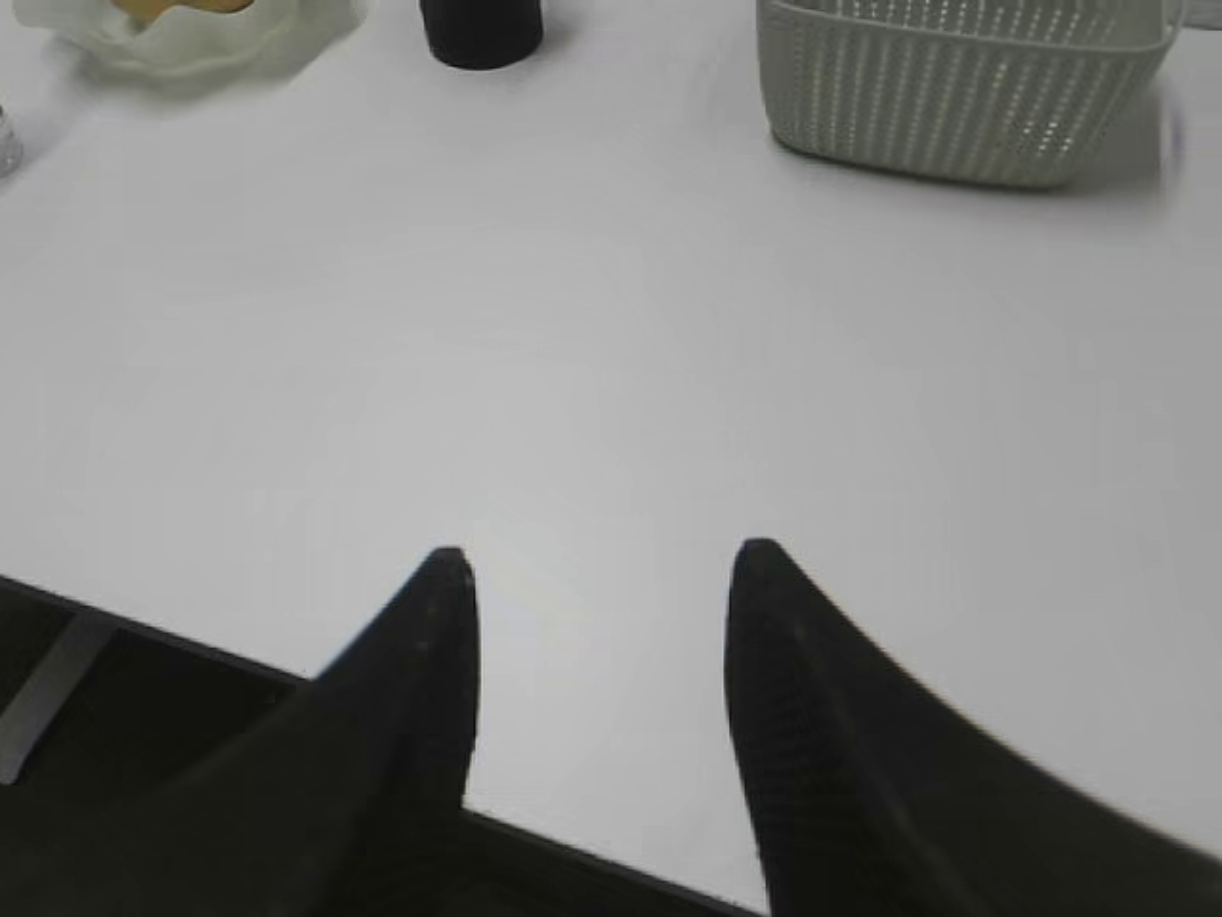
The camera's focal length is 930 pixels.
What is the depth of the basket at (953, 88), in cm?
44.5
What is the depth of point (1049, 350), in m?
0.429
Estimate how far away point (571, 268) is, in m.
0.480
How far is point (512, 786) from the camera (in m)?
0.324
